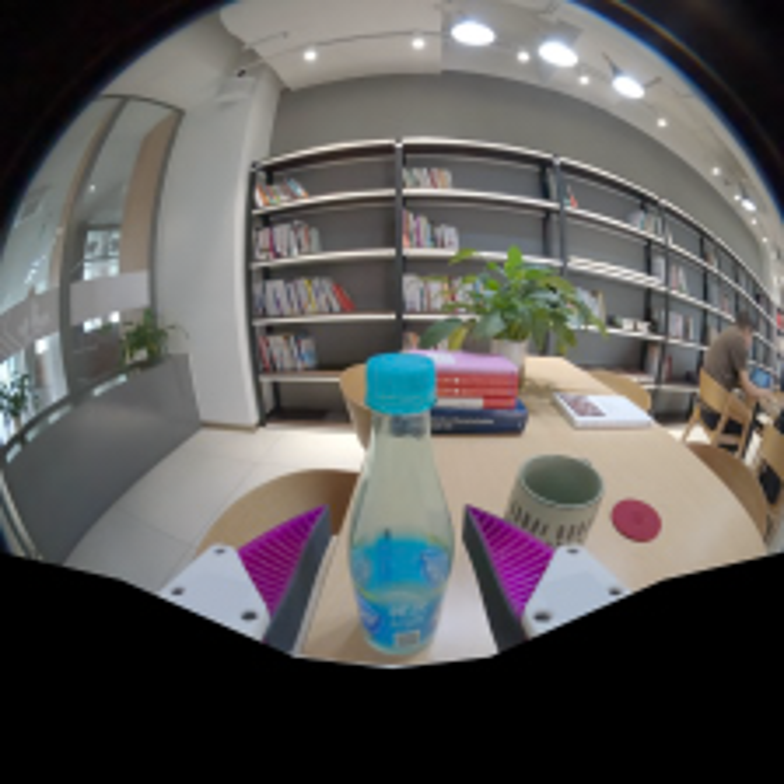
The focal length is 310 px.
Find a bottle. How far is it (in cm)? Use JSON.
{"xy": [400, 537], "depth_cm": 13.6}
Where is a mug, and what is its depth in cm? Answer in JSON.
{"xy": [544, 509], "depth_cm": 23.1}
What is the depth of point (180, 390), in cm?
196.3
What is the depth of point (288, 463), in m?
1.816
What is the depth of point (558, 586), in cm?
7.6
